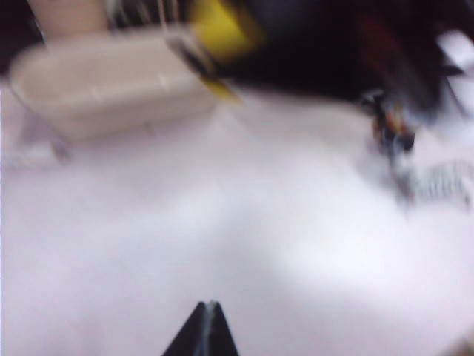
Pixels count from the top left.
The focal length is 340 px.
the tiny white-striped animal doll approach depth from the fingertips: 18 cm
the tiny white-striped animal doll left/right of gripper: right
